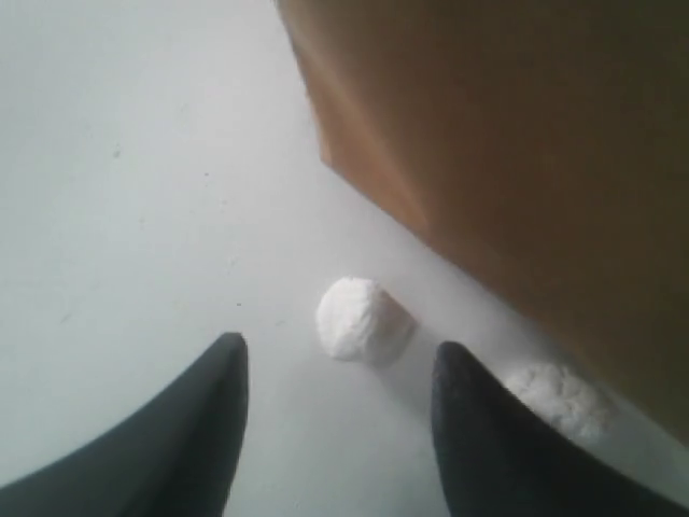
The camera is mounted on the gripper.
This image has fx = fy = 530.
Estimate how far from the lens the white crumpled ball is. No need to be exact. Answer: ~13 centimetres
